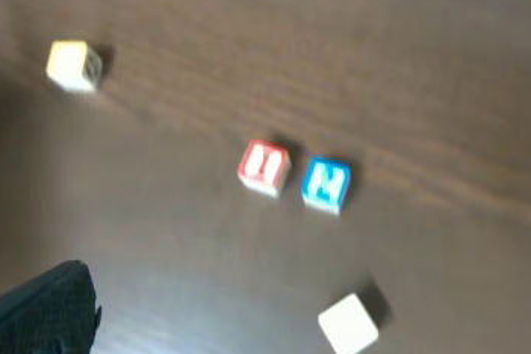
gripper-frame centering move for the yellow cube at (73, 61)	22 centimeters to the left / 6 centimeters down.
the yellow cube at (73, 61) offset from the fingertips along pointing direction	32 centimeters.
